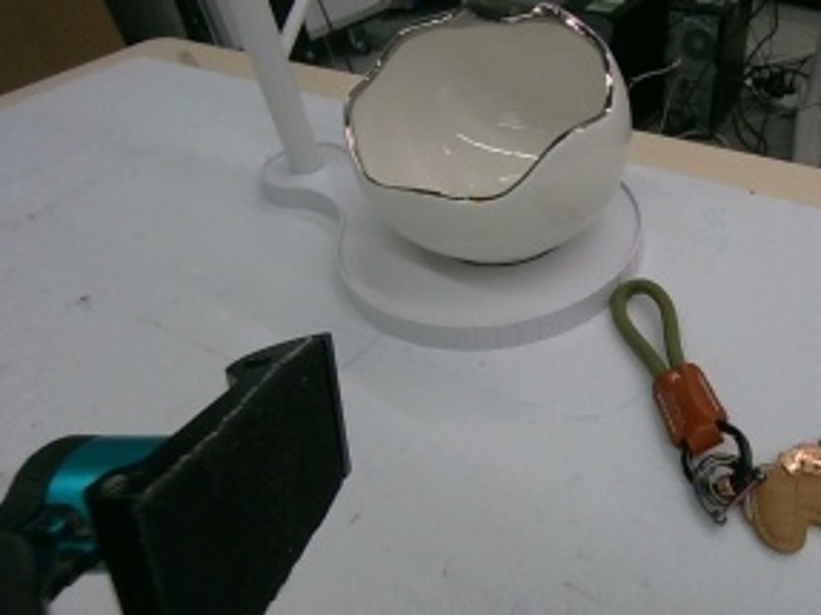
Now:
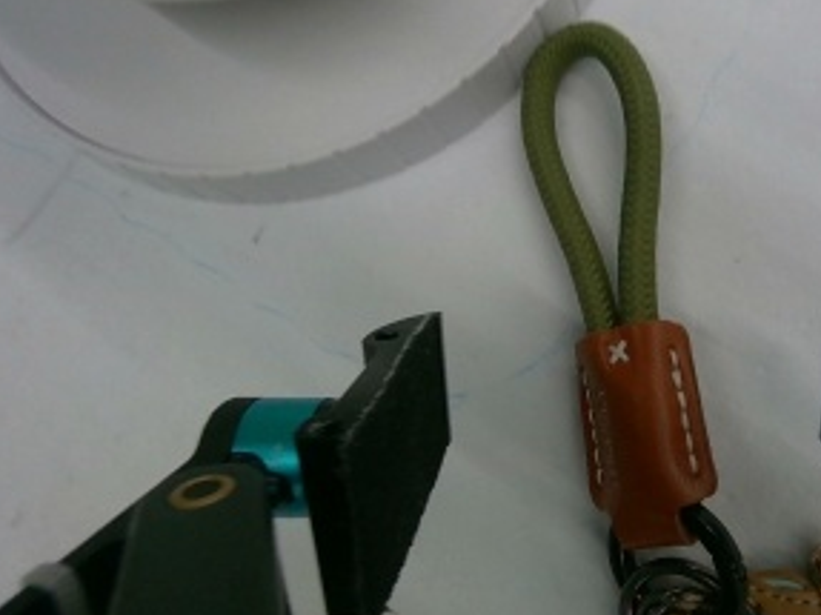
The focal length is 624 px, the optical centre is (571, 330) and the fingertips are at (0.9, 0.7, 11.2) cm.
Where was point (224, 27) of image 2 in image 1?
[469, 276]
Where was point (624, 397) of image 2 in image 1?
[681, 390]
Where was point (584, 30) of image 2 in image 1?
[639, 281]
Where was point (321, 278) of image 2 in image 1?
[515, 377]
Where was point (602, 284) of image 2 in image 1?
[660, 363]
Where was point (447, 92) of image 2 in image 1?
[581, 299]
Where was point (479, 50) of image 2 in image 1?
[586, 290]
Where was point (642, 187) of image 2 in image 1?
[672, 328]
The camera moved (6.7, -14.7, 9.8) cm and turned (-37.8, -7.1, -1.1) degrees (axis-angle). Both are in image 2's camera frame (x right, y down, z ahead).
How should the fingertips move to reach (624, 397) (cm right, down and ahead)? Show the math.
Match in image 1: (681, 390)
Lens distortion: small
With the camera's turn undone = (681, 390) rotated by (37.8, 7.1, 1.1) degrees = (797, -67)
Shift in y = -67 - 397 = -464 px
Pixels from centre = -67 - 330 = -397 px
Depth = (focal length * move down - pixels from centre * move ahead) / shift = (624 * (-14.7) - (-397) * 9.8) / (-464) = (-9172.8 - (-3890.6)) / (-464) = -5282.2 / (-464) = 11.4 cm
Right of the camera = (x - centre x) * depth / focal length = (624 - 571) * 11.4 / 624 = 1.0 cm
Down from the camera = (y - centre y) * depth / focal length = (397 - 330) * 11.4 / 624 = 1.2 cm
From the fingertips = (right, down, depth) - fingertips = (1.0, 1.2, 11.4) - (0.9, 0.7, 11.2) = (0.1, 0.5, 0.2) cm
Between the fingers? yes
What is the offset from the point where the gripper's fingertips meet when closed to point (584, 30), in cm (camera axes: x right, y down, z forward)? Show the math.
Match in image 1: (639, 281)
Lens distortion: small
With the camera's turn undone = (639, 281) rotated by (37.8, 7.1, 1.1) degrees = (767, -245)
Shift in y = -245 - 30 = -275 px
Pixels from centre = -245 - 330 = -575 px
Depth = (focal length * move down - pixels from centre * move ahead) / shift = (624 * (-14.7) - (-575) * 9.8) / (-275) = (-9172.8 - (-5635)) / (-275) = -3537.8 / (-275) = 12.9 cm
Right of the camera = (x - centre x) * depth / focal length = (584 - 571) * 12.9 / 624 = 0.3 cm
Down from the camera = (y - centre y) * depth / focal length = (30 - 330) * 12.9 / 624 = -6.2 cm
From the fingertips = (right, down, depth) - fingertips = (0.3, -6.2, 12.9) - (0.9, 0.7, 11.2) = (-0.6, -6.9, 1.7) cm
Between the fingers? no
